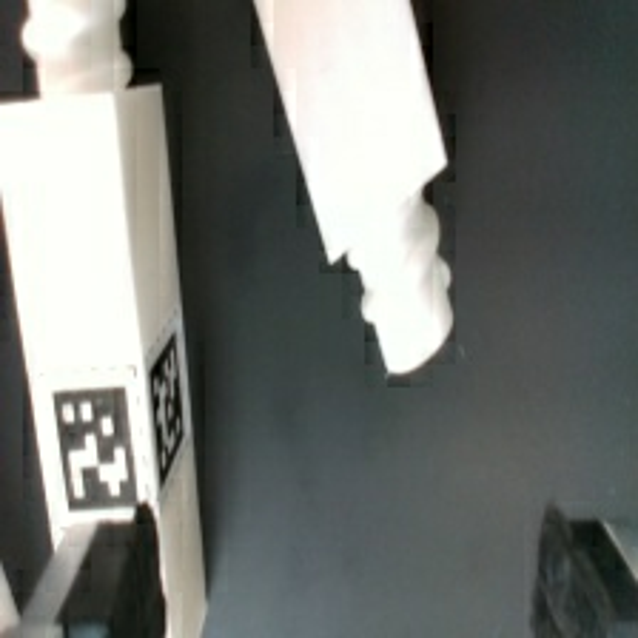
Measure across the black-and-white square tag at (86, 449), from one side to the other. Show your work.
True size ≈ 1.9 cm
Edge pixels: (60, 452), (130, 444)
Apparent size = √((130 − 60)² + (452 − 444)²) = 70 px
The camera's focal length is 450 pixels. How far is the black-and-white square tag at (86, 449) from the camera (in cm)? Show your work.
Distance = focal length × true size / apparent size = 450 × 1.9 / 70 = 12.2 cm
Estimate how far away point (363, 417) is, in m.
0.15
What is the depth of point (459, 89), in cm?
13.0
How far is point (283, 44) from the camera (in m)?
0.10
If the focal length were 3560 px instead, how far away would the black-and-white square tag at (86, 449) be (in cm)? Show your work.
Distance = focal length × true size / apparent size = 3560 × 1.9 / 70 = 96.6 cm
